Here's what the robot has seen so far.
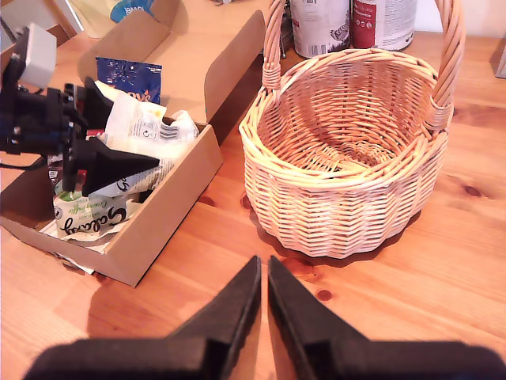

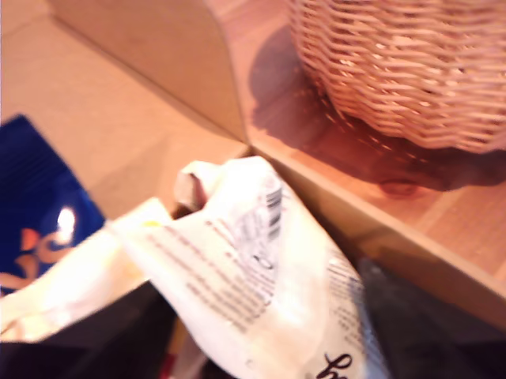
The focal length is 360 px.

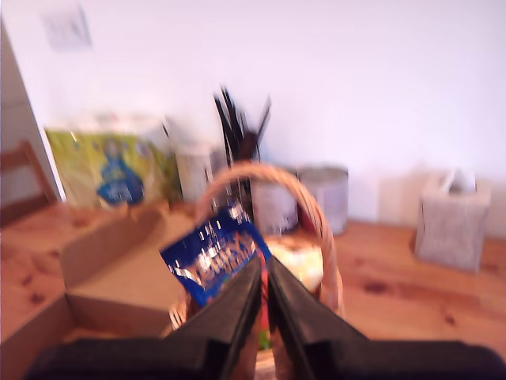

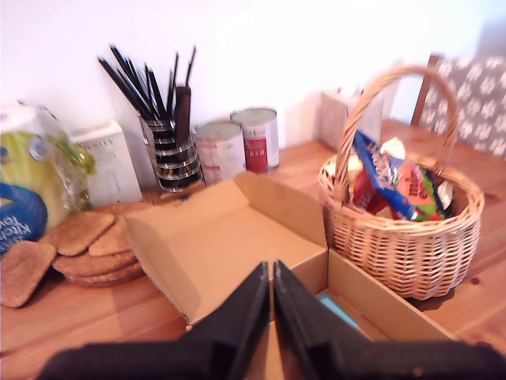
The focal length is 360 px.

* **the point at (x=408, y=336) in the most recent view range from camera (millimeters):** 363
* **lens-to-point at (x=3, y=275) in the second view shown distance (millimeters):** 121
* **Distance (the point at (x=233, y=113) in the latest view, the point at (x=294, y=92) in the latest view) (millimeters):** 155
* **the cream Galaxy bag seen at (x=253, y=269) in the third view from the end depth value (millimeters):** 117
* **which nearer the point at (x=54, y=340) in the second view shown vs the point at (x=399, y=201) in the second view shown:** point at (x=54, y=340) in the second view shown
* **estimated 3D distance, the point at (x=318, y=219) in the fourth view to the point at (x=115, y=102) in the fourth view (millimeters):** 459
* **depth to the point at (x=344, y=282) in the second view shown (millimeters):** 138
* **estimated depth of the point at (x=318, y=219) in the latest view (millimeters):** 429
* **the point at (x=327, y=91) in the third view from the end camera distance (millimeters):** 247
